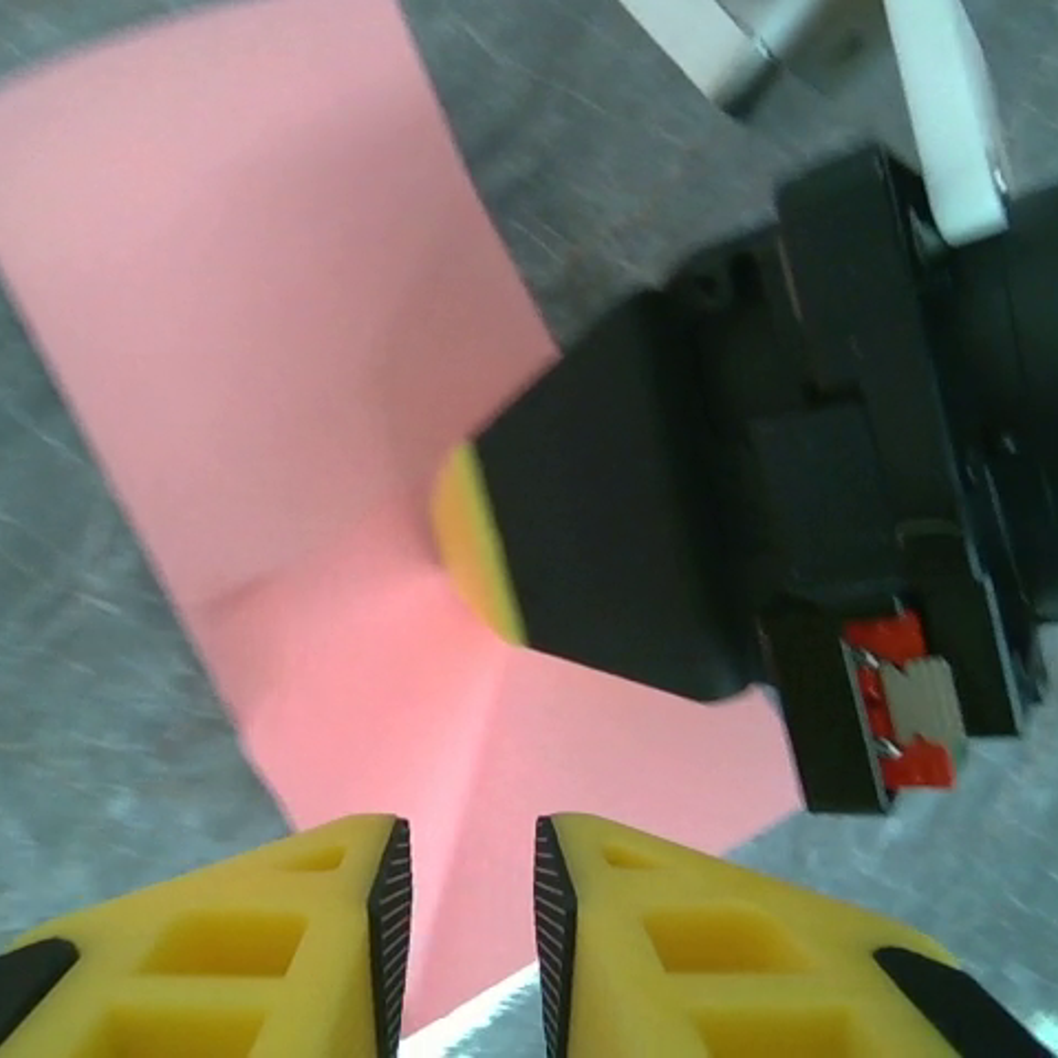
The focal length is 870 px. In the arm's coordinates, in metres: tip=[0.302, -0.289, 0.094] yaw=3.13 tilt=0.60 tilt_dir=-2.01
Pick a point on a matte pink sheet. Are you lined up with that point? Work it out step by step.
Matte pink sheet: pixel (223, 208)
Where the gripper would land if lowered straight down: (364, 740)
Offset right in the image ~ -0.028 m
Offset up in the image ~ 0.108 m
Image right, in the arm's axes = (cos(yaw), sin(yaw)) = (cos(3.13), sin(3.13)) = (-1.000, 0.012)
Image up, in the arm's axes = (-sin(yaw), cos(yaw)) = (-0.012, -1.000)
Move = offset right * image right + offset up * image up = -0.028 * (-1.000, 0.012) + 0.108 * (-0.012, -1.000) = (0.027, -0.108) m
Goal = tip + move = (0.302, -0.289) + (0.027, -0.108) = (0.329, -0.397) m
Length of the move = sqrt(0.027**2 + (-0.108)**2) = 0.111 m
Lined up (within 0.02 m)? 0.111 >= 0.02, so no
